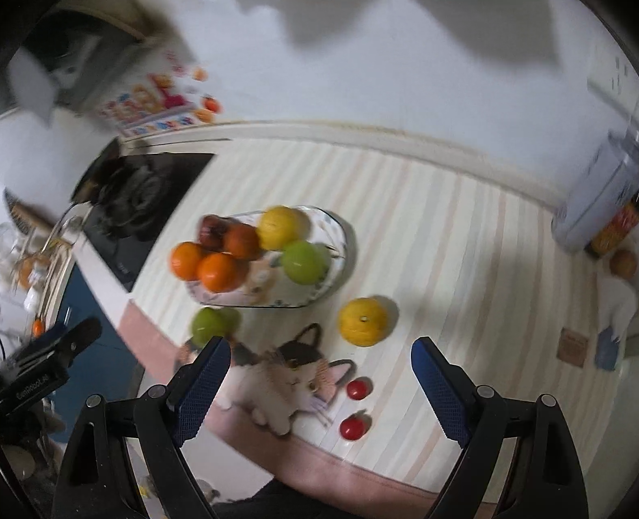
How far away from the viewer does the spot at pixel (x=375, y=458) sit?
9.3in.
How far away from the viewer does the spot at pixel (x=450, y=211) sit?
13.8in.
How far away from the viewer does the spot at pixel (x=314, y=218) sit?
14.9in.
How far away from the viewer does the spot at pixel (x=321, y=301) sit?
13.5in.
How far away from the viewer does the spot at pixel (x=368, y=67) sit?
11.3in.
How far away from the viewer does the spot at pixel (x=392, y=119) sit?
14.3in.
